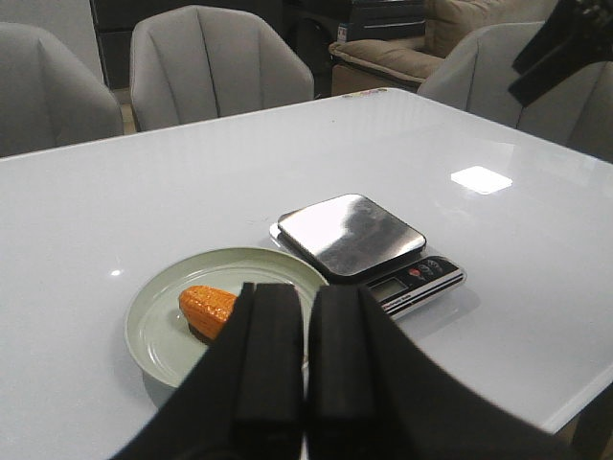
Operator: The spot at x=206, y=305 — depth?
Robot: 42.7 centimetres
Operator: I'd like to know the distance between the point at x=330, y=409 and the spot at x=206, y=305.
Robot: 36.7 centimetres
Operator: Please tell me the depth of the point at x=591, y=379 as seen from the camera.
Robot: 42.6 centimetres
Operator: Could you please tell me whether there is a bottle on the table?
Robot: No, there is no bottle on the table.
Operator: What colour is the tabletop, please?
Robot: The tabletop is white.
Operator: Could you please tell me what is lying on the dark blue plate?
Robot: The plate is pale green, not dark blue; an orange item lies on it.
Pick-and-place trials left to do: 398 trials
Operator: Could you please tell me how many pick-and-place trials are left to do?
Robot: There are 398 trials left to do.
